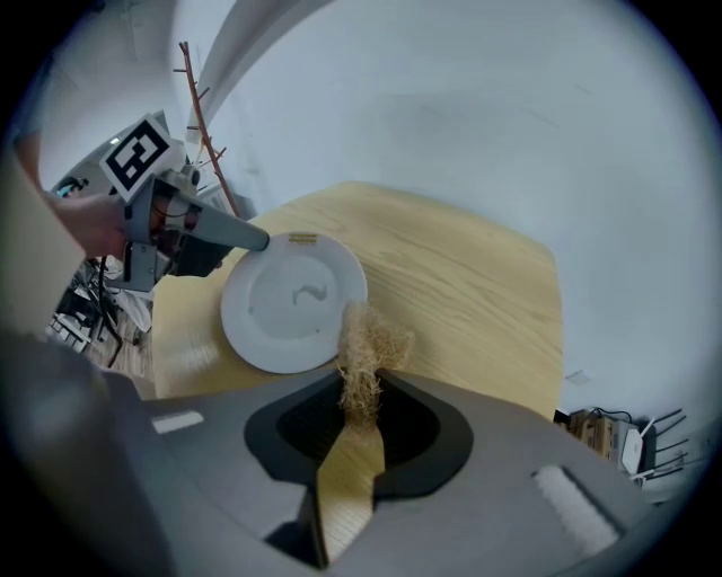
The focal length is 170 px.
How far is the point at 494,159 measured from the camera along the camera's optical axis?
0.230 metres

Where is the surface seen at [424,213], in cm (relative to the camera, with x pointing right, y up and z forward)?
(12.3, 14.2, 31.3)

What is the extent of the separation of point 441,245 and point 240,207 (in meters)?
2.135

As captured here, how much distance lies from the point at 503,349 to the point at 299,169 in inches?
32.85

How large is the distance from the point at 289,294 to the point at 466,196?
394 millimetres

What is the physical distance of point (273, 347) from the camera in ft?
0.486

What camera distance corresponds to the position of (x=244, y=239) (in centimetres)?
14.9

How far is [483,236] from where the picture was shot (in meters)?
0.257

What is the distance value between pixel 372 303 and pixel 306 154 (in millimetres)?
665

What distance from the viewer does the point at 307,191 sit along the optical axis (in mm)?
671

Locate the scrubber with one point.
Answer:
(368,351)

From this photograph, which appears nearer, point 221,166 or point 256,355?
point 256,355

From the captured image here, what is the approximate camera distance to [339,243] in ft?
0.584

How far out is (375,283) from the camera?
0.198m

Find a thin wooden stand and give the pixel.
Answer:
(202,124)

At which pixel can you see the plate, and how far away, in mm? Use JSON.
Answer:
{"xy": [292, 308], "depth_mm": 169}

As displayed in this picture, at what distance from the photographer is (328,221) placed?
1.019 feet

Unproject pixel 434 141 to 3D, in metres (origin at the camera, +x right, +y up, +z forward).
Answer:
(0.153, 0.306, 0.282)

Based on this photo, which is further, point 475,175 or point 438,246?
point 475,175
